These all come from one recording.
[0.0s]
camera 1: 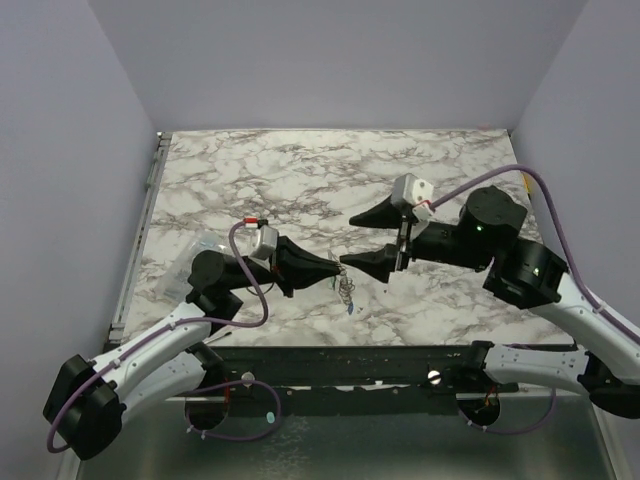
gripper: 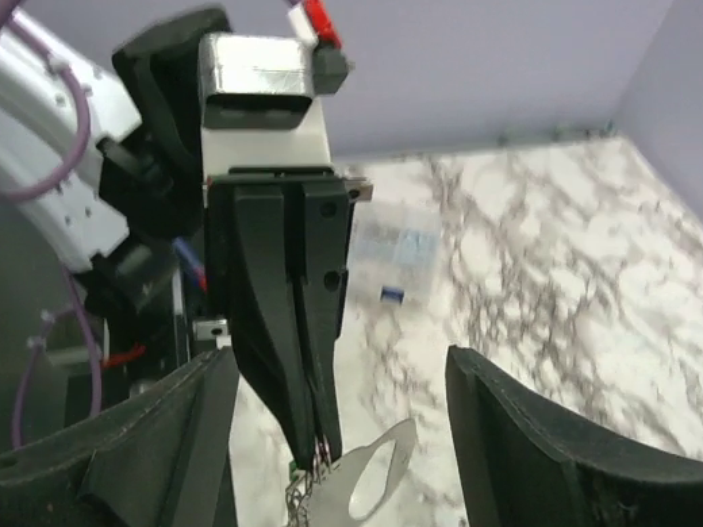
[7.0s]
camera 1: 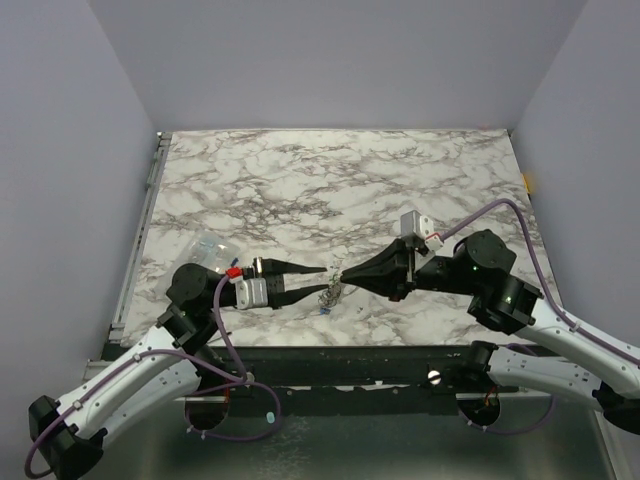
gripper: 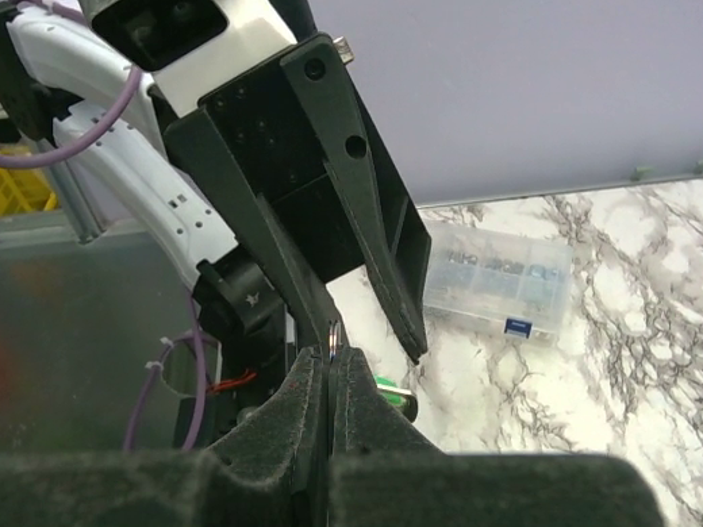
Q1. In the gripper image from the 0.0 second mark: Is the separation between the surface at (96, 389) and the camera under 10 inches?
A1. No

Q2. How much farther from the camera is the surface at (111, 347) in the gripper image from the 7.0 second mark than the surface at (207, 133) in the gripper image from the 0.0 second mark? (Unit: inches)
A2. 15 inches

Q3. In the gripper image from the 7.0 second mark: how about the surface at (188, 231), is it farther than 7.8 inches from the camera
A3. Yes

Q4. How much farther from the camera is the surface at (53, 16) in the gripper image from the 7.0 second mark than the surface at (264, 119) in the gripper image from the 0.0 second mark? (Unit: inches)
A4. 7 inches

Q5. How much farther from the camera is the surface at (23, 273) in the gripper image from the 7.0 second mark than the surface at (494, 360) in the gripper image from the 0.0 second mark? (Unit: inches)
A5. 5 inches

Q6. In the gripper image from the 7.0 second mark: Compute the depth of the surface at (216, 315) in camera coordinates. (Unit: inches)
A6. Approximately 19 inches

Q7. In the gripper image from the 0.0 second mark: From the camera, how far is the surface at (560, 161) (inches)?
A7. Approximately 33 inches

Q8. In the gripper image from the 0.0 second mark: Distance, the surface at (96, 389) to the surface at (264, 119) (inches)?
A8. Approximately 17 inches

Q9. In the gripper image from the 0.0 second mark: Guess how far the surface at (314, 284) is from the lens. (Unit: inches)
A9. Approximately 9 inches

